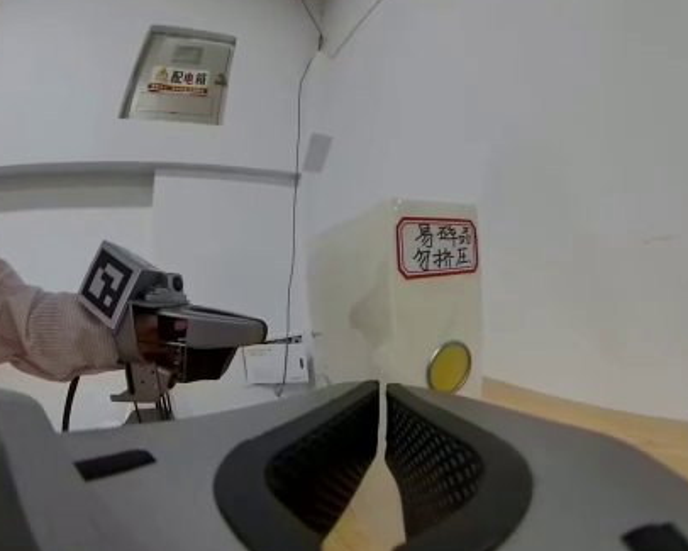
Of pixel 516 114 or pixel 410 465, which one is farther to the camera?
pixel 516 114

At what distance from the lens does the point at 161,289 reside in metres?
0.269

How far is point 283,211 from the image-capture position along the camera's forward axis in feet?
3.805

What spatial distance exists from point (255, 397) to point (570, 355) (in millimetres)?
1214

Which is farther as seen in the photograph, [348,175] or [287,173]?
[287,173]

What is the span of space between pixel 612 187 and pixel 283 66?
1477mm

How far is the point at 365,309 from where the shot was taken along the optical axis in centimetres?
14.2

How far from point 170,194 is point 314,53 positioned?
107.3 centimetres

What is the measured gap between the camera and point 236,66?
100.6cm

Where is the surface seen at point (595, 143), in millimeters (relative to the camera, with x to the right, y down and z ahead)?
(431, -225, 281)

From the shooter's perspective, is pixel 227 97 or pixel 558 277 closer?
pixel 558 277

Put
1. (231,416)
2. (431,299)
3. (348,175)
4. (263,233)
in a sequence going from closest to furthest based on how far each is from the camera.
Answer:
(231,416), (431,299), (348,175), (263,233)

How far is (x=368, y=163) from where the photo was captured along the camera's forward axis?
0.861 meters

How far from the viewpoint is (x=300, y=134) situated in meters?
1.138

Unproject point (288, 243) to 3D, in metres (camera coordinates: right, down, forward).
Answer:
(-0.254, -0.144, 1.172)

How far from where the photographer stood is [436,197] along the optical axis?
0.622 meters

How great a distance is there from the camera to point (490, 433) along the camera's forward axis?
2.46 inches

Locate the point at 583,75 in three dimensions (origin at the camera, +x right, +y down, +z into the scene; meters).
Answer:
(0.430, -0.366, 0.262)

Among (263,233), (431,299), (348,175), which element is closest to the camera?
(431,299)

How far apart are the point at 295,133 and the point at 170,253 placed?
773mm

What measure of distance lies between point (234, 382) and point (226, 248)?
592 mm

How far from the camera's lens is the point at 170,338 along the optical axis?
0.220 m

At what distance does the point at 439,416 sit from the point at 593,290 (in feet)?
1.526
